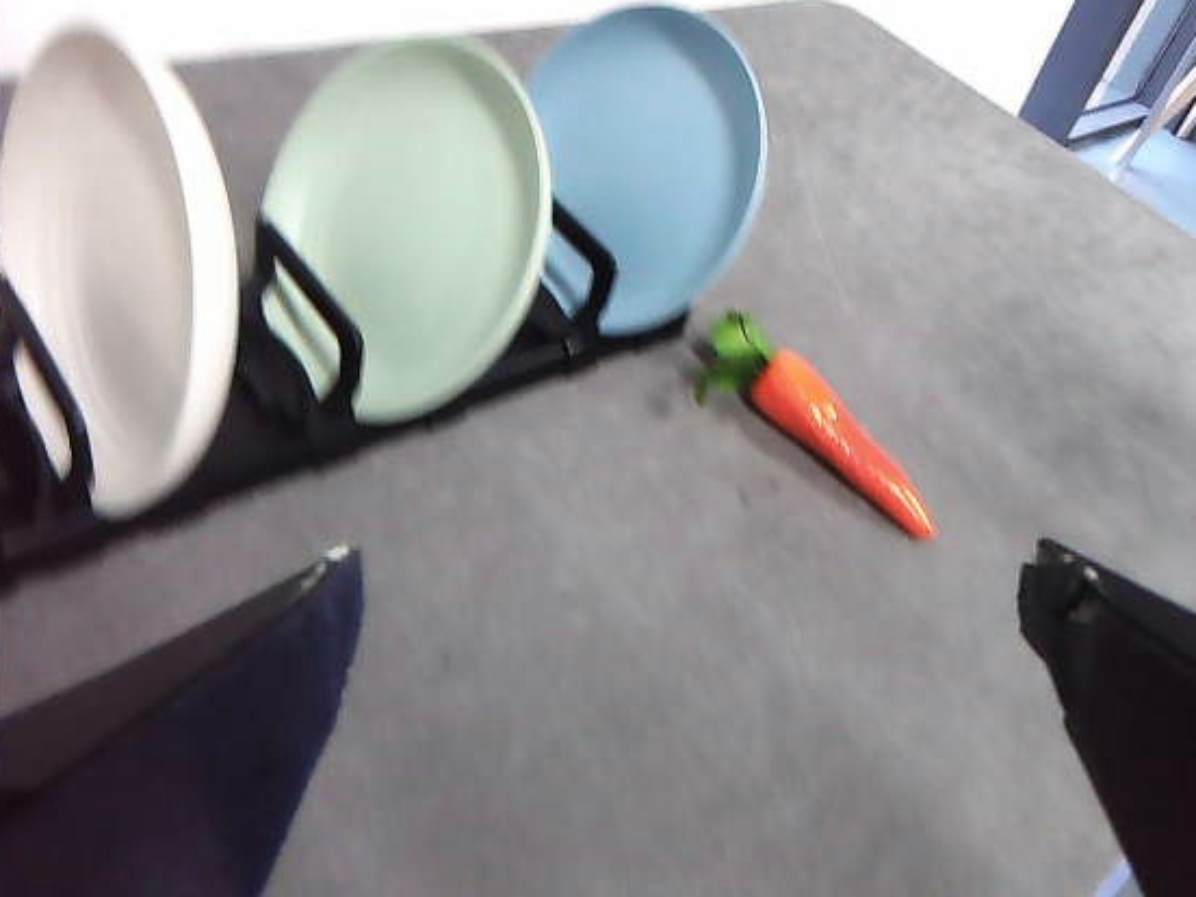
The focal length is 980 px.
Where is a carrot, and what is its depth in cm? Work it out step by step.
Location: (781, 382)
Endpoints: (707, 346), (909, 476)
Apparent span = √((909 - 707)² + (476 - 346)²) = 240 px
True span ≈ 14.8 cm
Depth = focal length · true span / apparent span = 980 · 14.8 / 240 = 60.4 cm
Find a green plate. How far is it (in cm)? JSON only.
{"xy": [410, 187], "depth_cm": 53.7}
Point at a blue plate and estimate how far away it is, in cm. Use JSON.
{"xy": [646, 96], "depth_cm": 61.1}
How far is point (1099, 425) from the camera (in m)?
0.702
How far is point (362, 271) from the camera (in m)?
0.545
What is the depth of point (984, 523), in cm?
60.3
